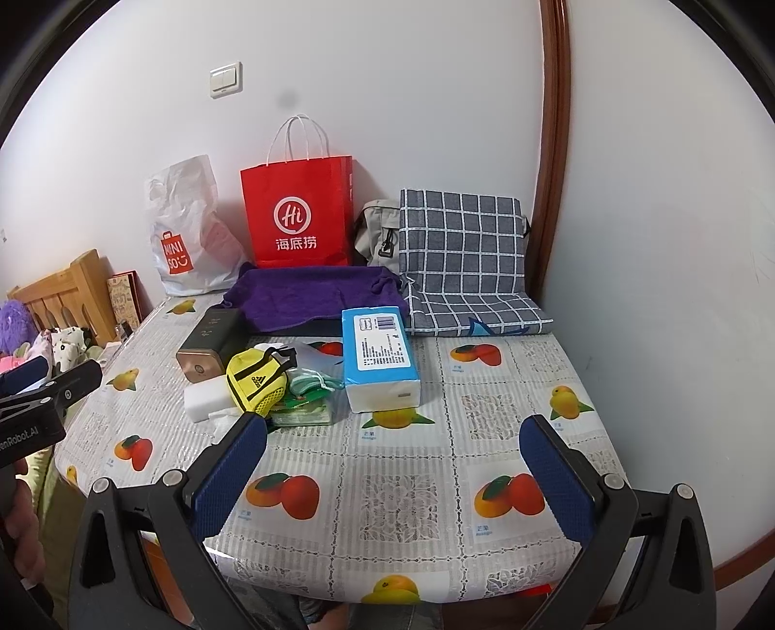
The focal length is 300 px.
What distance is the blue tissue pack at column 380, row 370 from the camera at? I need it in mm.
349 mm
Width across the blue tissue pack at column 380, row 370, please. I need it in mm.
85 mm
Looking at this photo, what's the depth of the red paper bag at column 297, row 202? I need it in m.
0.555 m
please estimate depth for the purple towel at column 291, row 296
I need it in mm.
592 mm
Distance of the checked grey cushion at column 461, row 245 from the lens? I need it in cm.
56.5 cm
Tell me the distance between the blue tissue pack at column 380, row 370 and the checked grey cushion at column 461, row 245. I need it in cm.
33.9 cm
